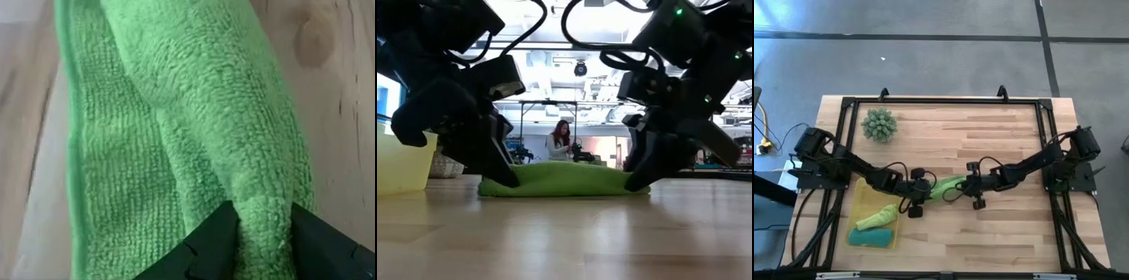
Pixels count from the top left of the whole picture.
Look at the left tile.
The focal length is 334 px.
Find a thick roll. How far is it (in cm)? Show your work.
Pixel: (202, 76)
Edges: (68, 165), (305, 148)
Size in the image = √((305 - 68)² + (165 - 148)²) = 238 px
Physical size ≈ 8.5 cm
Distance = focal length × physical size / size in the image = 334 × 8.5 / 238 = 11.9 cm
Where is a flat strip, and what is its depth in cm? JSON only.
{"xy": [109, 179], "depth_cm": 11.8}
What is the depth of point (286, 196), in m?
0.098
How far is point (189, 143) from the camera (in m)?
0.116
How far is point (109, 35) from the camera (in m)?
0.138
